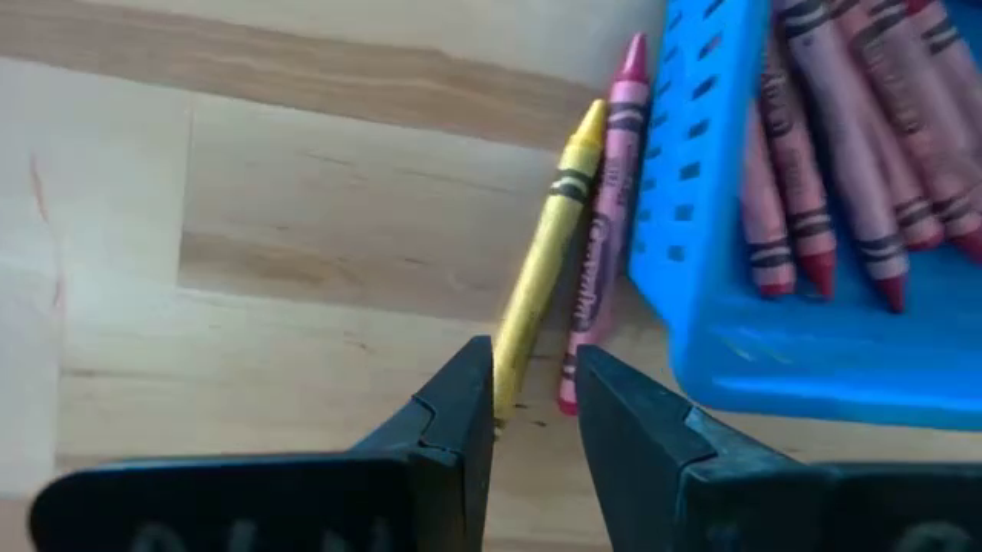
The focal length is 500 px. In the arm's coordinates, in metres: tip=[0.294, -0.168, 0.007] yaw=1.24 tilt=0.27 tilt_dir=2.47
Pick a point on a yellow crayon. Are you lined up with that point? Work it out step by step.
Yellow crayon: at (540, 269)
Where the gripper would land: (538, 343)
Offset right in the image ≈ 0.001 m
Offset up in the image ≈ 0.019 m
Image right, in the arm's axes = (cos(yaw), sin(yaw)) = (cos(1.24), sin(1.24)) = (0.325, 0.946)
Image up, in the arm's axes = (-sin(yaw), cos(yaw)) = (-0.946, 0.325)
Move = offset right · image right + offset up · image up = 0.001 · (0.325, 0.946) + 0.019 · (-0.946, 0.325) = (-0.018, 0.007) m
Target = tip + move = (0.294, -0.168) + (-0.018, 0.007) = (0.276, -0.161) m
Length of the move = √((-0.018)² + 0.007²) = 0.019 m
Lined up (within 0.02 m)? 0.019 < 0.02, so yes
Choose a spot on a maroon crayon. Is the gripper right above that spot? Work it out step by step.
Maroon crayon: at (597, 246)
Where the gripper would land: (538, 343)
Offset right in the image ≈ 0.014 m
Offset up in the image ≈ 0.024 m
Image right, in the arm's axes = (cos(yaw), sin(yaw)) = (cos(1.24), sin(1.24)) = (0.325, 0.946)
Image up, in the arm's axes = (-sin(yaw), cos(yaw)) = (-0.946, 0.325)
Move = offset right · image right + offset up · image up = 0.014 · (0.325, 0.946) + 0.024 · (-0.946, 0.325) = (-0.018, 0.021) m
Target = tip + move = (0.294, -0.168) + (-0.018, 0.021) = (0.276, -0.147) m
Length of the move = √((-0.018)² + 0.021²) = 0.028 m
Lined up (within 0.02 m)? 0.028 ≥ 0.02, so no
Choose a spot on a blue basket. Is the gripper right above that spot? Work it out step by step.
Blue basket: at (692, 229)
Where the gripper would land: (538, 343)
Offset right in the image ≈ 0.016 m
Offset up in the image ≈ 0.029 m
Image right, in the arm's axes = (cos(yaw), sin(yaw)) = (cos(1.24), sin(1.24)) = (0.325, 0.946)
Image up, in the arm's axes = (-sin(yaw), cos(yaw)) = (-0.946, 0.325)
Move = offset right · image right + offset up · image up = 0.016 · (0.325, 0.946) + 0.029 · (-0.946, 0.325) = (-0.022, 0.025) m
Target = tip + move = (0.294, -0.168) + (-0.022, 0.025) = (0.272, -0.143) m
Length of the move = √((-0.022)² + 0.025²) = 0.033 m
Lined up (within 0.02 m)? 0.033 ≥ 0.02, so no
